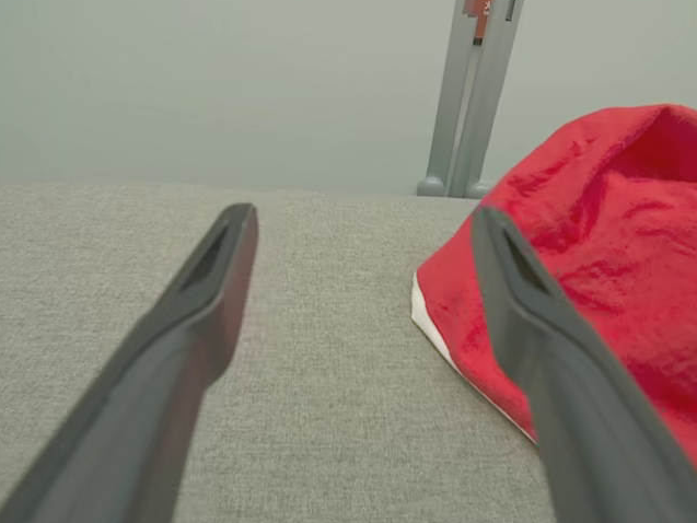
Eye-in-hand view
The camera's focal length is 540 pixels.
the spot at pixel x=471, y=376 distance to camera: 267 mm.
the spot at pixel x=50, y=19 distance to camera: 610 mm.
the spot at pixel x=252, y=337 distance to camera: 287 mm.
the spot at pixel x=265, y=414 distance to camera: 251 mm.
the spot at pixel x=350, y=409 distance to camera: 256 mm.
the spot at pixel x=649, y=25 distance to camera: 649 mm.
